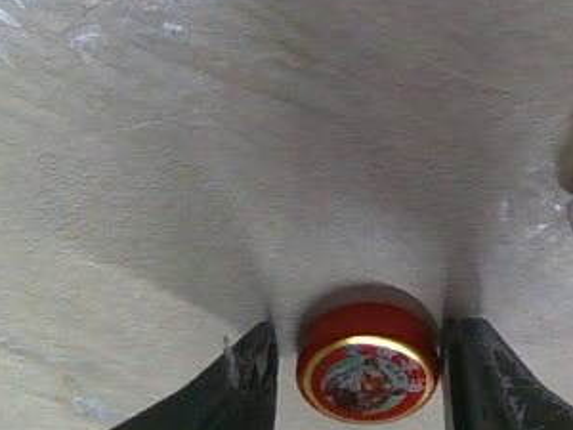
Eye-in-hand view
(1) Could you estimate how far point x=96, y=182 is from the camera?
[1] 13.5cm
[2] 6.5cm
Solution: [1]
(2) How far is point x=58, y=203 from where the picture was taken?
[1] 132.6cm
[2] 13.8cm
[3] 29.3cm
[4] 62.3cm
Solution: [2]
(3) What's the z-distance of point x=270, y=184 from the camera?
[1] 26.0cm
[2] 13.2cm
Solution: [2]
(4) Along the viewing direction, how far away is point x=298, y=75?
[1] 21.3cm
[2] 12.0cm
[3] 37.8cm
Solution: [2]
